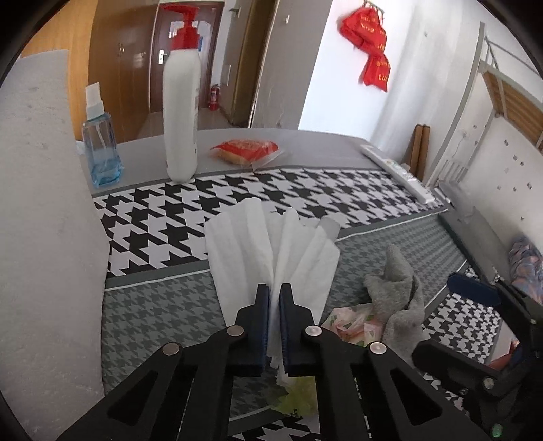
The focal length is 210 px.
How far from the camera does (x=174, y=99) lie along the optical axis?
14.6 cm

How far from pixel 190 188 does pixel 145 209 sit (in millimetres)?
55

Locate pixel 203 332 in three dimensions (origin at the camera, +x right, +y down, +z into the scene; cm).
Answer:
(-4.4, 6.1, 11.7)

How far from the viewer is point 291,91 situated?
3.779ft

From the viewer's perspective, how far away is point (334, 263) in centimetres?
16.3

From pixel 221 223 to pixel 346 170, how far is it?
0.787ft

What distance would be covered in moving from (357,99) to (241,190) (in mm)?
1434

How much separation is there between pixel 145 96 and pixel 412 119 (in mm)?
3372

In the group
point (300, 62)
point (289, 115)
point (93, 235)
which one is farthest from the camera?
point (289, 115)

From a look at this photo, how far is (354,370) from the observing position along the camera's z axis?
6.3 cm

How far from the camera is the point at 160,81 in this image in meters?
2.264

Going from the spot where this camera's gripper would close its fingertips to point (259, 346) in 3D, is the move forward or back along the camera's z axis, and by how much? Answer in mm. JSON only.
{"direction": "back", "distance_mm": 57}

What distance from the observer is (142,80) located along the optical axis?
1.752 metres

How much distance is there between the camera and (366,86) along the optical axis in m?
1.071

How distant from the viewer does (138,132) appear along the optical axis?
6.345 ft

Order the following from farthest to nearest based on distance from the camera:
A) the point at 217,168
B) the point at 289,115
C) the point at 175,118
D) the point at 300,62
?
the point at 289,115
the point at 300,62
the point at 217,168
the point at 175,118

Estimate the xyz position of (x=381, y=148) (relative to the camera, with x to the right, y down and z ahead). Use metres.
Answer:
(0.987, -0.802, 1.601)

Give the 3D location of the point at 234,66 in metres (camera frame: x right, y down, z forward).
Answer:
(-0.499, -2.190, 2.003)

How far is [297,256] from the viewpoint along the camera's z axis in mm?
149

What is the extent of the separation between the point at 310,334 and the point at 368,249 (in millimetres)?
148

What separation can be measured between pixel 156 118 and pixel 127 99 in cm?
120.7

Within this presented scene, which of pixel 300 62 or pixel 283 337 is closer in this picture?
pixel 283 337

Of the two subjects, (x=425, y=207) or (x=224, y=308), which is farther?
(x=425, y=207)

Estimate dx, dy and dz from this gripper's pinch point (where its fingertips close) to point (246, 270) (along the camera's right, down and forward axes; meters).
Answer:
(-0.017, -0.012, 0.003)

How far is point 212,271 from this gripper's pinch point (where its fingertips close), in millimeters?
46

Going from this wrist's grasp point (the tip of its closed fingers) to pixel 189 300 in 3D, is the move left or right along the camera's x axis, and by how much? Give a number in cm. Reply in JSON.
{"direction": "left", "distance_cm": 5.7}

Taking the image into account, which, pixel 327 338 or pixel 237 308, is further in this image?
pixel 237 308
